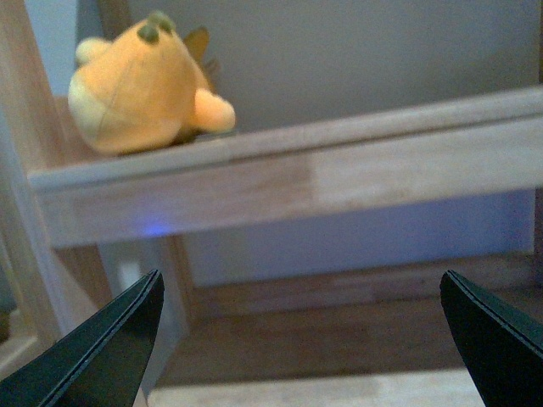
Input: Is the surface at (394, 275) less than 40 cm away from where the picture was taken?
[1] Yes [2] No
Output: 2
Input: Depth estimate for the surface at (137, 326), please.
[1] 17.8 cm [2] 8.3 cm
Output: 2
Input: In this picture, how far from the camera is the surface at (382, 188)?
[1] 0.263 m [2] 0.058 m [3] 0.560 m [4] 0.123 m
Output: 1
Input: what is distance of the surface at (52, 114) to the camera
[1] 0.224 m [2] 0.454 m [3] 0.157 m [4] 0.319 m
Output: 4
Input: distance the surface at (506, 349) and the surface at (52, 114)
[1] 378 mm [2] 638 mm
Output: 1
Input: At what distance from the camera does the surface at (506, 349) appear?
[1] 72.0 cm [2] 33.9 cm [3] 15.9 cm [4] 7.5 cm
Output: 4
